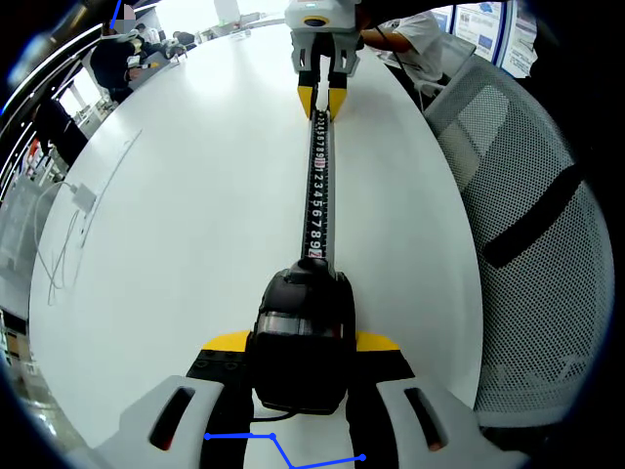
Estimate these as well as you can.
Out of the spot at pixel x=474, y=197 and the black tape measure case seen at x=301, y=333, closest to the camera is the black tape measure case seen at x=301, y=333.
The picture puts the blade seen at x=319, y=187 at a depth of 0.20 metres.
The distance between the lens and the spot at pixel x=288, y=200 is 0.21 metres.
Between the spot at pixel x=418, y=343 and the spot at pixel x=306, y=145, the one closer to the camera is the spot at pixel x=418, y=343.
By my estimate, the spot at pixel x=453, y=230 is 0.18 metres from the camera.
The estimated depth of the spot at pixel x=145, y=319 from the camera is 0.16 metres.
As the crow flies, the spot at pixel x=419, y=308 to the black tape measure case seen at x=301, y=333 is 0.13 metres.
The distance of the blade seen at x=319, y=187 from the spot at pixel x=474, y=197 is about 0.21 metres.
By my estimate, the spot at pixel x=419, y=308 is 0.16 metres from the camera.
